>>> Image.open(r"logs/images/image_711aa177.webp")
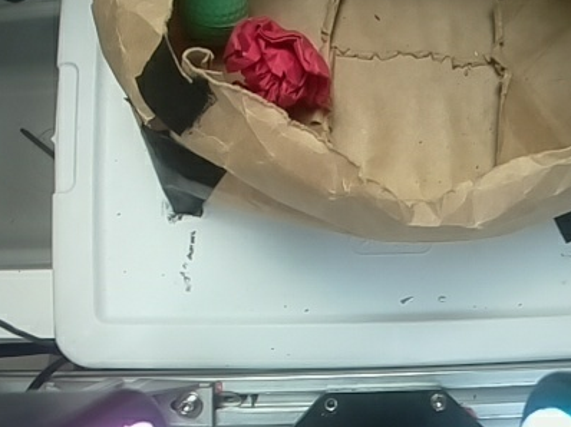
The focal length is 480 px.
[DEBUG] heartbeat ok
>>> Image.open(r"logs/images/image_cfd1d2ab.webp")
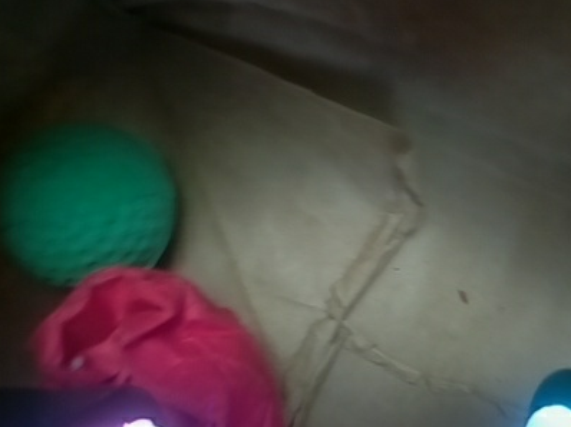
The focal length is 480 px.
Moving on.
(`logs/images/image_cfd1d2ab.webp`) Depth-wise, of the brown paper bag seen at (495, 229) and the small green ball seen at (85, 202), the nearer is the small green ball.
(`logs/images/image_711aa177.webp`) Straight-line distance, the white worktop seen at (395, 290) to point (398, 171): 75 millimetres.
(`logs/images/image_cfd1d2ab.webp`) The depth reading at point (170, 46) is 142 millimetres.
